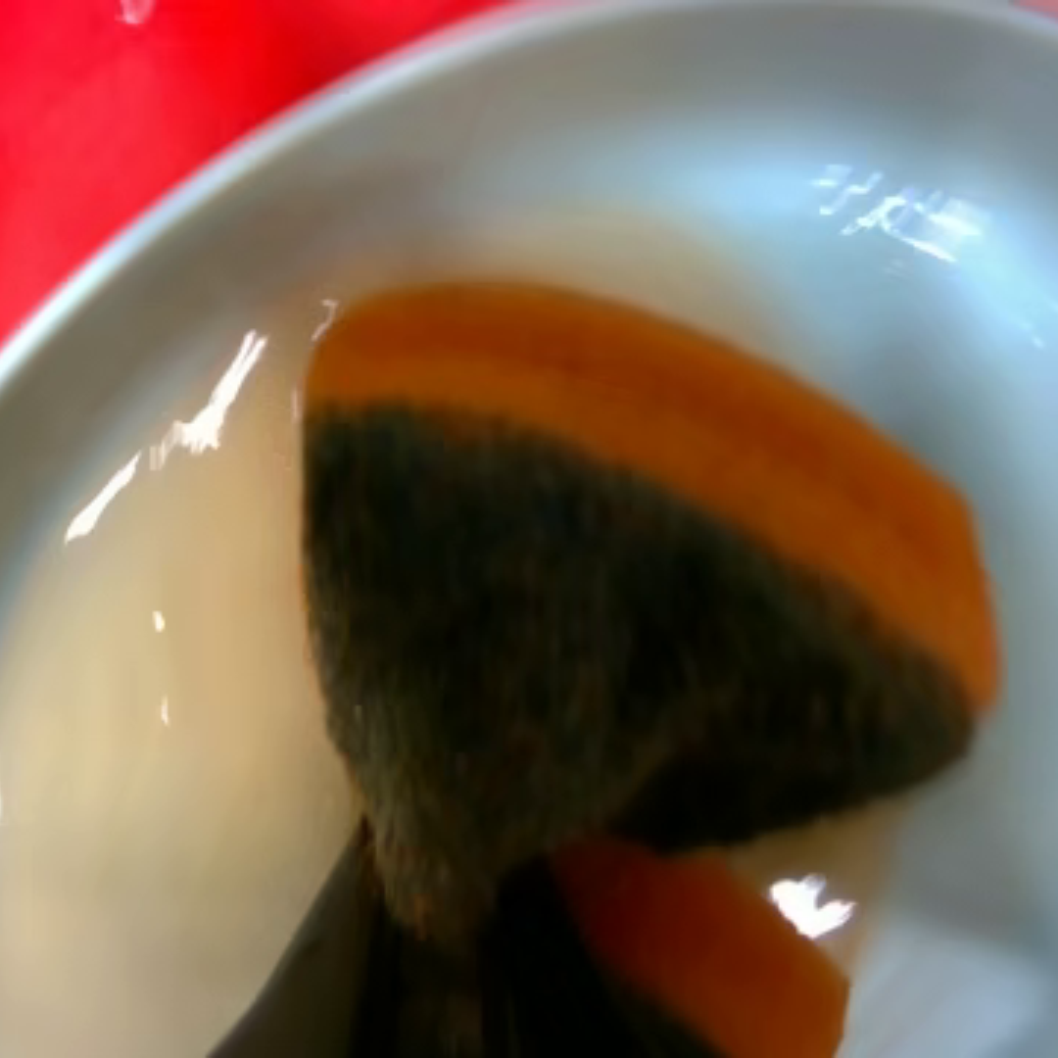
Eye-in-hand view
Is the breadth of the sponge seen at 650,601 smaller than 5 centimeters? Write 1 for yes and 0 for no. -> 0
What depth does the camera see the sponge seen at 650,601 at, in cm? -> The depth is 10.5 centimeters.
